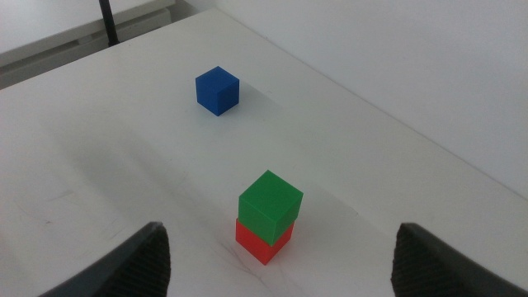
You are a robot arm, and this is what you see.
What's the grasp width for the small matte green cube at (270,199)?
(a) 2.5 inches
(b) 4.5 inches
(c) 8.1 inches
a
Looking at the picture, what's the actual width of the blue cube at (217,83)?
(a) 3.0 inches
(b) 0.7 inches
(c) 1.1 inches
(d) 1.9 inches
a
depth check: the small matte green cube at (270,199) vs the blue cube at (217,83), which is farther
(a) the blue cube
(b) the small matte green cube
a
